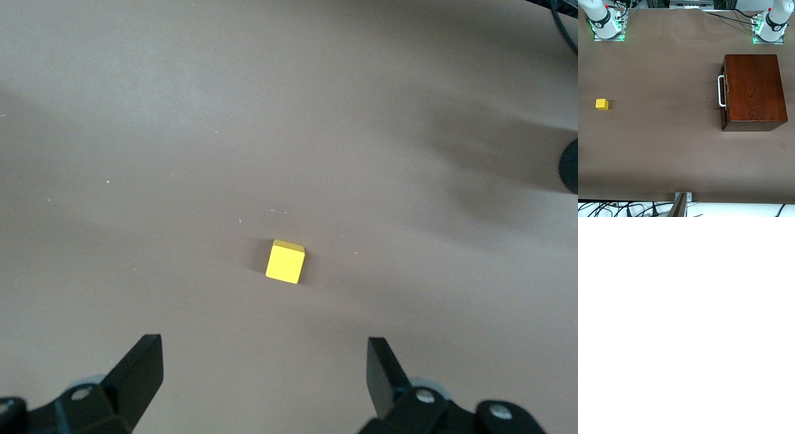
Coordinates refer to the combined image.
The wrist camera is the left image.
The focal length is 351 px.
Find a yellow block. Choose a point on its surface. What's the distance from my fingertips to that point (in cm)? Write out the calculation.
Where the fingertips would meet: pixel (268, 345), depth ≈ 16.4 cm
Yellow block: pixel (286, 262), depth ≈ 52.7 cm
Forward = object depth − fingertip depth = 52.7 − 16.4 = 36.3 cm
Right of the fingertips ≈ 0.4 cm
Down from the fingertips ≈ 0.7 cm
Distance = √(forward² + right² + down²) = √(36.3² + 0.4² + 0.7²) = 36.3 cm
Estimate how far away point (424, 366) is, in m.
0.590
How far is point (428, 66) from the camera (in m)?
0.523
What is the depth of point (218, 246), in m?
0.566
